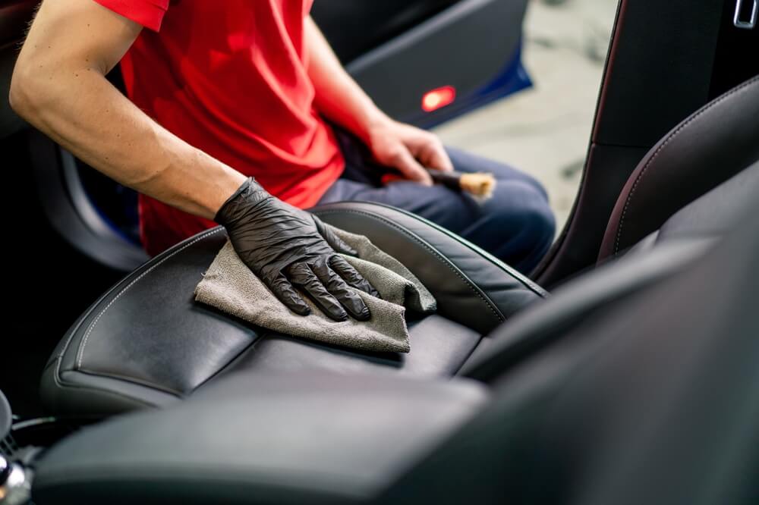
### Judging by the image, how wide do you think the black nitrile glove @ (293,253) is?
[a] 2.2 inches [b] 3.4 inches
b

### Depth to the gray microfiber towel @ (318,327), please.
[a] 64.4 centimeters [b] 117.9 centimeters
b

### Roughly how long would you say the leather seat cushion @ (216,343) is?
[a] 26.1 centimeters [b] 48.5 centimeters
b

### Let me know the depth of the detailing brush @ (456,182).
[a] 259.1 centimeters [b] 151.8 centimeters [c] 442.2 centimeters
b

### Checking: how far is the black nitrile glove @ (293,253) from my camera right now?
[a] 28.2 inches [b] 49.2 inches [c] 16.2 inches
b

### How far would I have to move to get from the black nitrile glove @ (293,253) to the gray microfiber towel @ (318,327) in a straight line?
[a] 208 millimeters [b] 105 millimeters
b

